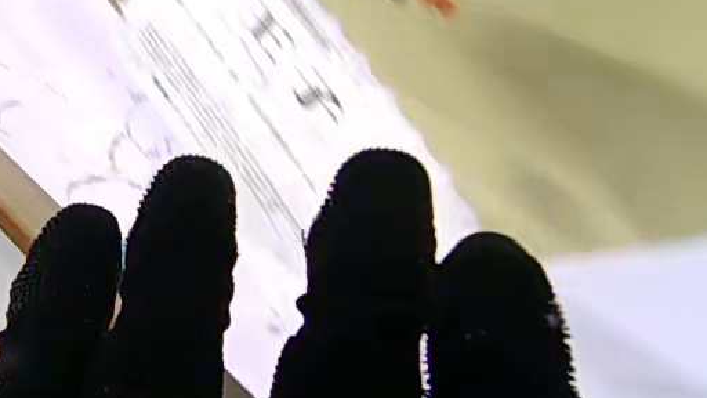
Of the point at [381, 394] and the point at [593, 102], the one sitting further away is the point at [593, 102].
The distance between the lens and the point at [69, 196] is 0.502 metres.
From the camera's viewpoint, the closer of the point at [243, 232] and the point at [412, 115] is the point at [412, 115].
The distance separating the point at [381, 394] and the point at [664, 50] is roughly 0.071 metres.
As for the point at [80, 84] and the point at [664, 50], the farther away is the point at [80, 84].
